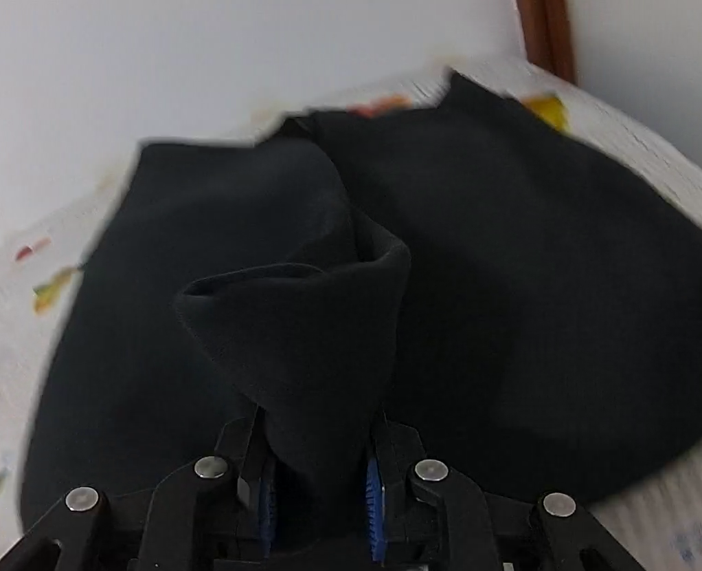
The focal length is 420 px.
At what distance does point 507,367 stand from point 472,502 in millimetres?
99

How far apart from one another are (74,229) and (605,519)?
577mm

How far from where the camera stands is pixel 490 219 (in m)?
0.214

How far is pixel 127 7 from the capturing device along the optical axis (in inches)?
15.18

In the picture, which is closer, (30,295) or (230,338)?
(230,338)

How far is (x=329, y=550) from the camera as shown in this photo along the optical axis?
0.129 meters

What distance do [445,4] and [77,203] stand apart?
0.586 metres

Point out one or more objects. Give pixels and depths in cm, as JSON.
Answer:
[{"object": "black garment", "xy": [485, 252], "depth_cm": 20.0}]

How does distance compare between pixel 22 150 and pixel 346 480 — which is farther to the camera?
pixel 22 150

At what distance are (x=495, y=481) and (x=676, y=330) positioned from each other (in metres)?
0.108

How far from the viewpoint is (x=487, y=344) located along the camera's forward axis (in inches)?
6.64

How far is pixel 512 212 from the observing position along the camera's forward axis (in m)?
0.214

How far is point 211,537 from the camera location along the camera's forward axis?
0.212 ft

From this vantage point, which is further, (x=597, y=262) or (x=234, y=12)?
(x=234, y=12)

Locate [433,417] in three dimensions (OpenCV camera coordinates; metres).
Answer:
(0.032, 0.050, 0.152)

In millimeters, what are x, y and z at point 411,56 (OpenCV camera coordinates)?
(86, -305, 499)

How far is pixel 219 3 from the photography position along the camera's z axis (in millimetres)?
413

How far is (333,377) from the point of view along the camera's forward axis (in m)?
0.095
